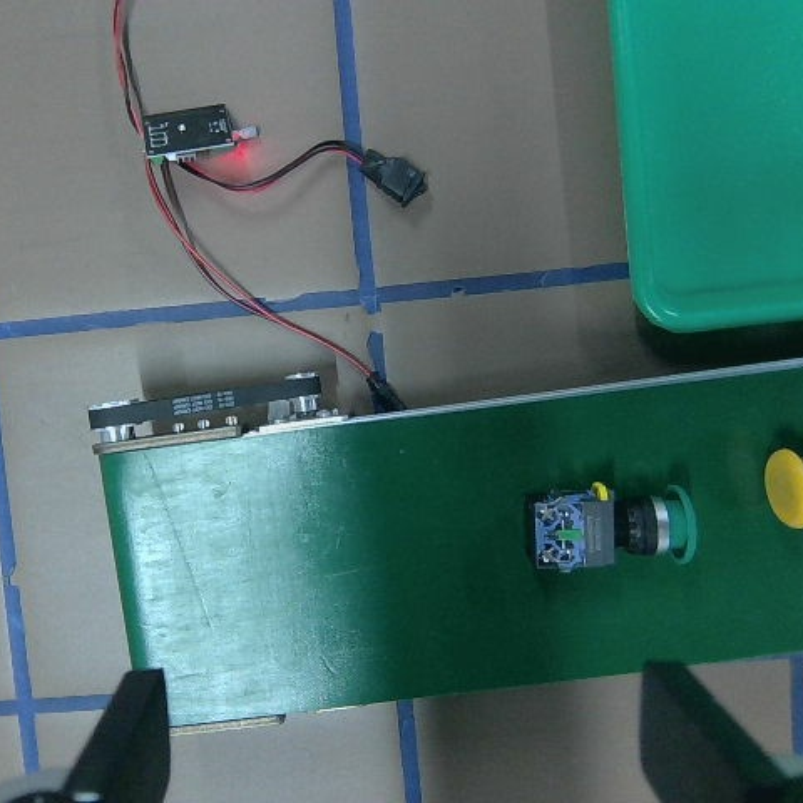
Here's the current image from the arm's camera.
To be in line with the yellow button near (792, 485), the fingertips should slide 21 centimeters to the right.
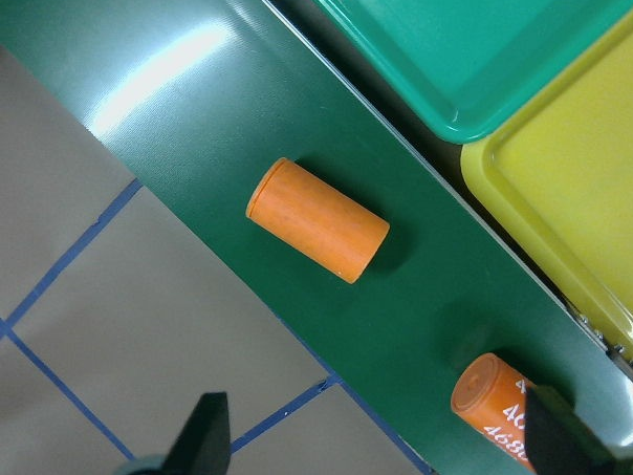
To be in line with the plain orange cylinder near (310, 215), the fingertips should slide 3 centimeters to the left.
